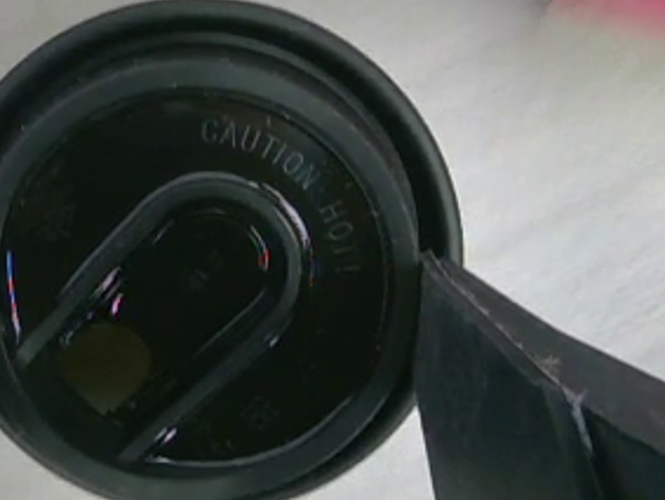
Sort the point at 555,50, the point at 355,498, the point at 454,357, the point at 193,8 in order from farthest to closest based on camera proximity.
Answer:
the point at 355,498, the point at 555,50, the point at 193,8, the point at 454,357

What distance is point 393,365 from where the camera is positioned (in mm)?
146

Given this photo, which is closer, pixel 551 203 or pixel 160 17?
pixel 160 17

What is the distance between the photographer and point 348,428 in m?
0.146

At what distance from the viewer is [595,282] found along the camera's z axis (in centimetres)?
36.5

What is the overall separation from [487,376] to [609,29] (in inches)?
10.69

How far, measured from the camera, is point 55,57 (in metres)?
0.136

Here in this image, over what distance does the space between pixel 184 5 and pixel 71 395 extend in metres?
0.063

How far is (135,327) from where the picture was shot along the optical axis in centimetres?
14.1

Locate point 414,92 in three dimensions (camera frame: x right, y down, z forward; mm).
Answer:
(30, -58, 342)

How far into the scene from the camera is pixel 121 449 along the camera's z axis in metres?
0.142

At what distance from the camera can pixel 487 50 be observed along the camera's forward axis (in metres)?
0.342

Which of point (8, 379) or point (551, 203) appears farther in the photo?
point (551, 203)

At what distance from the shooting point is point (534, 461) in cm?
9.3

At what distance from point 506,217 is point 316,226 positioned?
0.734 ft

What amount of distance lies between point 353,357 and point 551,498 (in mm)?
59

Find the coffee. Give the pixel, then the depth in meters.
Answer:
(196, 259), 0.141 meters

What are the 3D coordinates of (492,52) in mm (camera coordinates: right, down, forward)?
(58, -73, 342)
